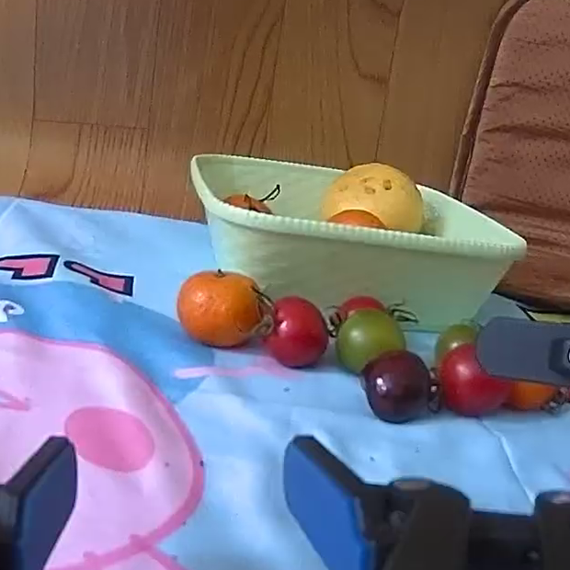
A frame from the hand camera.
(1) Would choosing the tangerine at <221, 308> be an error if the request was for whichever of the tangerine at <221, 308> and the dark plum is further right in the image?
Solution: yes
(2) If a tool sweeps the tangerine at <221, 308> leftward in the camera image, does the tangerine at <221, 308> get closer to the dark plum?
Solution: no
